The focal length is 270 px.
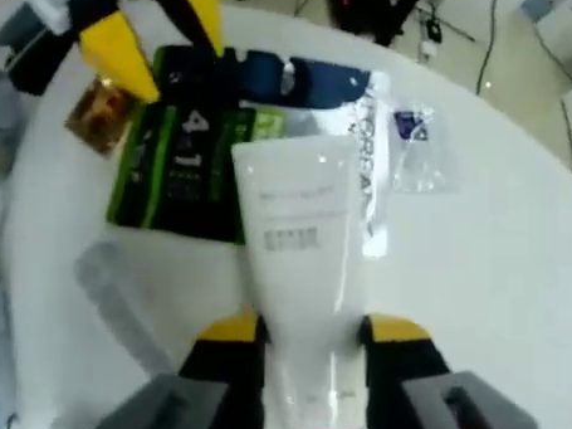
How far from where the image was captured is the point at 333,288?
11.1 centimetres

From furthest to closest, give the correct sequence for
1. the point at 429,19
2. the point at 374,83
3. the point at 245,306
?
the point at 429,19 → the point at 374,83 → the point at 245,306

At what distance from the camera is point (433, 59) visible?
3.506 ft

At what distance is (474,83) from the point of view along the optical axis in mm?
1091

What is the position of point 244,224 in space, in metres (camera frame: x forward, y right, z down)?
(0.120, -0.019, 0.005)

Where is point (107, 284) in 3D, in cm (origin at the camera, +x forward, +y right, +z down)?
(12.8, -10.8, 4.3)

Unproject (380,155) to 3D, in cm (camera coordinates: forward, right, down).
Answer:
(15.2, 5.8, -3.6)

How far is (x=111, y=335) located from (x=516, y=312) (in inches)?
12.07

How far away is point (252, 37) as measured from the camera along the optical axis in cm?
15.4

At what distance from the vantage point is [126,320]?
12.7 cm

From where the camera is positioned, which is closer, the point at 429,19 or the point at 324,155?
the point at 324,155

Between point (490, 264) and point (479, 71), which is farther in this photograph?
point (479, 71)

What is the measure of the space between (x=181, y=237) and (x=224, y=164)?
46 millimetres

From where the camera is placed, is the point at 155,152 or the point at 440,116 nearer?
the point at 155,152

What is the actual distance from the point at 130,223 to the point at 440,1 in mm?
1834

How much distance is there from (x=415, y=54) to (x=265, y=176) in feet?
4.61

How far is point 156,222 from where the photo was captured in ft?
0.44

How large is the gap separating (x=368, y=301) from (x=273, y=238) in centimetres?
7.2

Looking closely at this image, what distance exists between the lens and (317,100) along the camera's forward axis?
0.15 metres

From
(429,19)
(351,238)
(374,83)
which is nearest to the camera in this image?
(351,238)

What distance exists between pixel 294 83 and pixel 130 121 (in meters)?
0.11

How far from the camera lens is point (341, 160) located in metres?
0.12

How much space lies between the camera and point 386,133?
15.4 cm
